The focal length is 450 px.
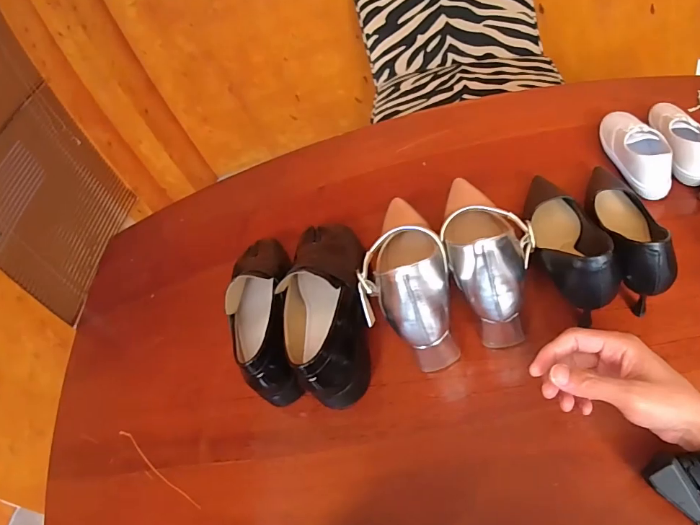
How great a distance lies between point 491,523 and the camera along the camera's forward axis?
0.329 metres

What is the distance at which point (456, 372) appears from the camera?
1.594ft

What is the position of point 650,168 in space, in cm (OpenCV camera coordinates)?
(35.5, -13.3, 44.8)

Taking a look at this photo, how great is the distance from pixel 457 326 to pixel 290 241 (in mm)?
302

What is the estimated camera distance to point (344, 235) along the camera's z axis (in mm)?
574

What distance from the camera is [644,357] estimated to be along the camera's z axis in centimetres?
27.2

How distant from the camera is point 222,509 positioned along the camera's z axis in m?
0.432

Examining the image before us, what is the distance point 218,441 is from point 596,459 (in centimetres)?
42.7

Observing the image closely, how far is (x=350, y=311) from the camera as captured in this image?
1.537 feet

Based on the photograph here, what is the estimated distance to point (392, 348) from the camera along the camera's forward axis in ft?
1.578

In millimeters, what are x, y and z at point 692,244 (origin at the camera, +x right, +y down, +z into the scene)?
(400, -40, 416)

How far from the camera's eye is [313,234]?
591mm

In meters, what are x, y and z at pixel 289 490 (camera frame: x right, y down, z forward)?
(-0.074, 0.231, 0.420)

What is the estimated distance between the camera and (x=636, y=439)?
12.62 inches
